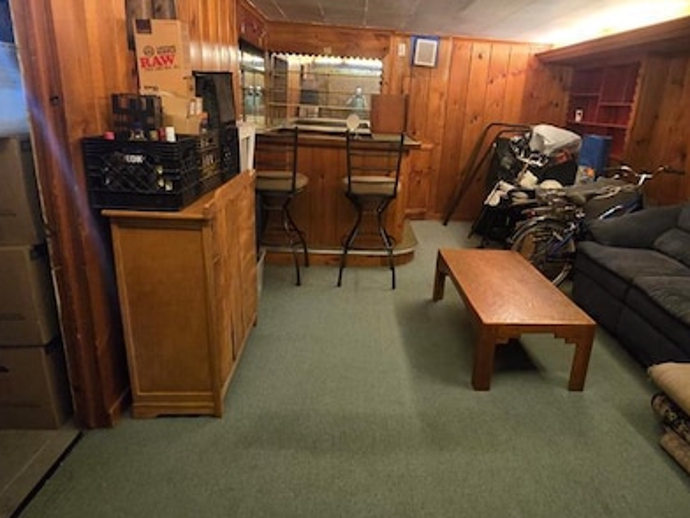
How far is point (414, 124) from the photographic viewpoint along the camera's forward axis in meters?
5.54

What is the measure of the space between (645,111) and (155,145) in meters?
4.33

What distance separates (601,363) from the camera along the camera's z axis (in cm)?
248

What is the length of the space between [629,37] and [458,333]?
9.23 ft

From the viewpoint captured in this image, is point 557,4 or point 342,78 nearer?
point 557,4

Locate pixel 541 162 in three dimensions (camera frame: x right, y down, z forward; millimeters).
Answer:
(2074, -1004, 4457)

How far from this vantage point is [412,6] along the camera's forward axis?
3.88 meters

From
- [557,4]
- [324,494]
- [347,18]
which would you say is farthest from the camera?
[347,18]

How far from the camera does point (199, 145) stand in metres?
1.95

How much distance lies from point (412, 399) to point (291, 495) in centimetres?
77

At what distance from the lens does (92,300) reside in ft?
6.13

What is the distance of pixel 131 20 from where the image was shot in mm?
2141

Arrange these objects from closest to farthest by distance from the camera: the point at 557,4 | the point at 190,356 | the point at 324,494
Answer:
the point at 324,494 → the point at 190,356 → the point at 557,4

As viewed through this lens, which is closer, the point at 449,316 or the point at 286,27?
the point at 449,316

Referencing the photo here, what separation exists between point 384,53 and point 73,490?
510 cm

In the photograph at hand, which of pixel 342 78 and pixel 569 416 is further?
pixel 342 78

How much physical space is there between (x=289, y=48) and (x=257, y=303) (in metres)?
3.76

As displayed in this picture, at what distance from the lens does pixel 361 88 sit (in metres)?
6.47

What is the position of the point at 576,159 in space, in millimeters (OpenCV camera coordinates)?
(2519, -1074, 4565)

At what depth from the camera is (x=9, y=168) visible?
1.68m

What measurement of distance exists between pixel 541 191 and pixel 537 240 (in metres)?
0.55

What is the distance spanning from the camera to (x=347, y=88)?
6.49m

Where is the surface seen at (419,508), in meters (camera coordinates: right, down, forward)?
(0.28, 0.90, 1.59)
